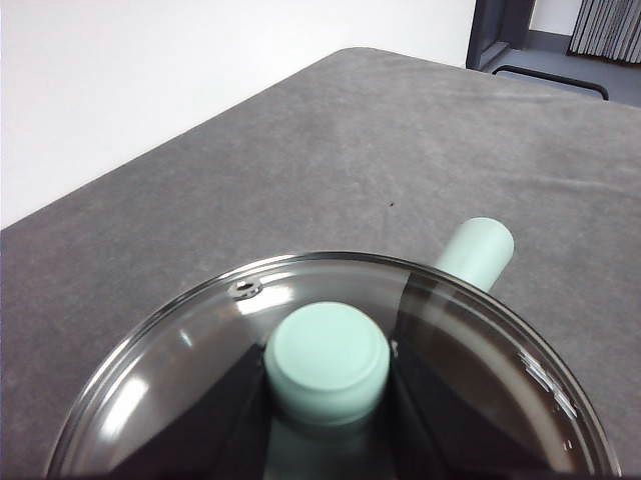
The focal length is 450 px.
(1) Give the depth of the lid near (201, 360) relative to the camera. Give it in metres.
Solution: 0.168 metres.
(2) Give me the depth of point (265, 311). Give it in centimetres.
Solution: 18.2 centimetres.
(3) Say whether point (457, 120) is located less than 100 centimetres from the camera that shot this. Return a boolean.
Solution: True
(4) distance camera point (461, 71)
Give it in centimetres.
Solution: 70.6 centimetres.
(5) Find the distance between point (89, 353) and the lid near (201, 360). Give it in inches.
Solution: 8.2 inches.
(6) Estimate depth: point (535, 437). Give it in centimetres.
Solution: 14.8 centimetres.
